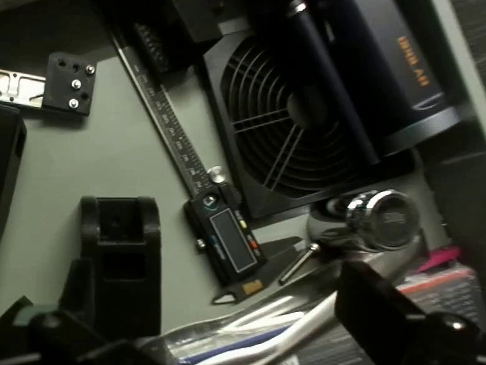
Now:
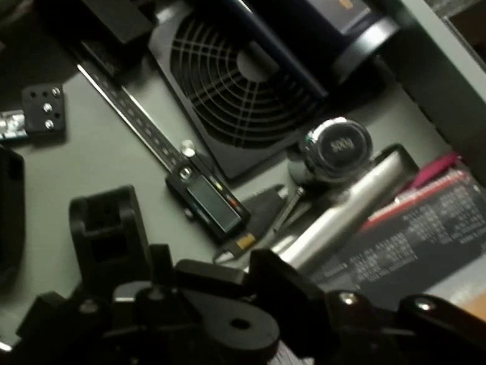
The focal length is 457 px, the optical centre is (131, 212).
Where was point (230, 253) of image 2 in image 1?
[233, 296]
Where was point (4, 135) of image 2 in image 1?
[12, 98]
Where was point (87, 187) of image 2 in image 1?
[96, 187]
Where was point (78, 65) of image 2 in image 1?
[120, 48]
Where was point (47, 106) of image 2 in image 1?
[76, 82]
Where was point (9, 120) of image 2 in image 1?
[23, 83]
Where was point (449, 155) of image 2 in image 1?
[455, 249]
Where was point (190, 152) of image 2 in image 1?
[220, 180]
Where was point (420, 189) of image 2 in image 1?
[430, 275]
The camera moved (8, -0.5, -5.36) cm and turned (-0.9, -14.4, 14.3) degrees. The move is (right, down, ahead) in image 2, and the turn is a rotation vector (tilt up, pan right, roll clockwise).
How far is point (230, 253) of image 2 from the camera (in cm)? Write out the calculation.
Match in image 1: (233, 296)
Lens distortion: small
With the camera's turn undone = (233, 296) rotated by (0.9, 14.4, -14.3) degrees = (381, 251)
Parallax in x = 381 - 230 = 151 px
Pixels from centre = 381 - 131 = 250 px
Depth = (focal length * move right - pixels from centre * move ahead) / parallax = (457 * 8 - 250 * (-5.36)) / 151 = (3656 - (-1340)) / 151 = 4996 / 151 = 33.1 cm
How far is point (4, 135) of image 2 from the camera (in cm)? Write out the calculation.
Match in image 1: (12, 98)
Lens distortion: small
With the camera's turn undone = (12, 98) rotated by (0.9, 14.4, -14.3) degrees = (104, 113)
Parallax in x = 104 - 4 = 100 px
Pixels from centre = 104 - 131 = -27 px
Depth = (focal length * move right - pixels from centre * move ahead) / parallax = (457 * 8 - (-27) * (-5.36)) / 100 = (3656 - 144.72) / 100 = 3511.28 / 100 = 35.1 cm
